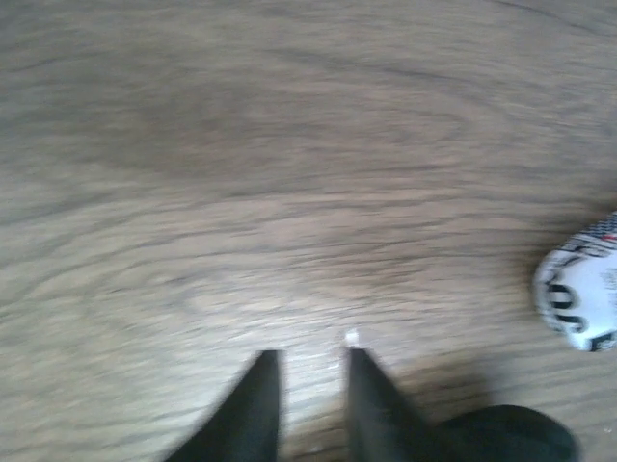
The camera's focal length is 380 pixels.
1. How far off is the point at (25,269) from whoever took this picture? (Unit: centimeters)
about 16.0 cm
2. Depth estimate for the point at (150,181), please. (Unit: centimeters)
about 16.9 cm
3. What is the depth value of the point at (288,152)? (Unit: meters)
about 0.184 m
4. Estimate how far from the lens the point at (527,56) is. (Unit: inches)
about 8.4 in
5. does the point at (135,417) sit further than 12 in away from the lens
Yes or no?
no
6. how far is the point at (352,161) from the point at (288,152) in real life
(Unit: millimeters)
about 33 mm
